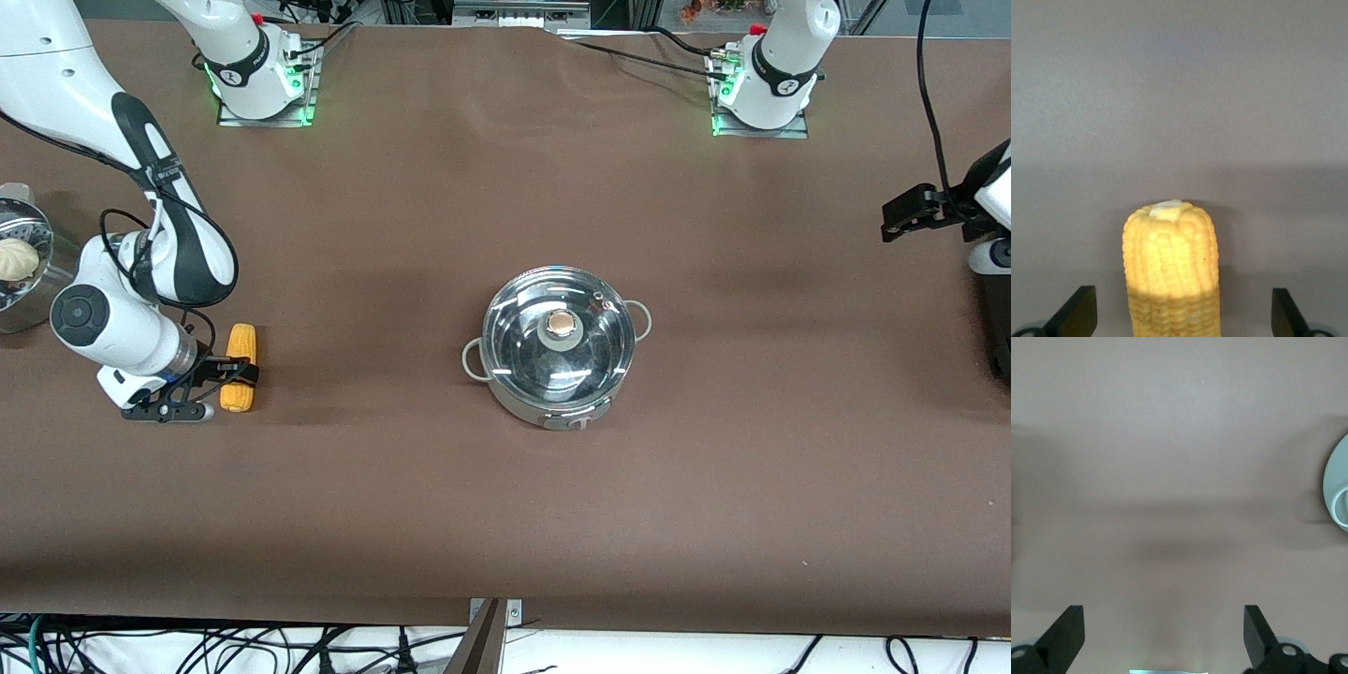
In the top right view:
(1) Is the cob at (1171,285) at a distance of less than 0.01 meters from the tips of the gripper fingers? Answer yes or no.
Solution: no
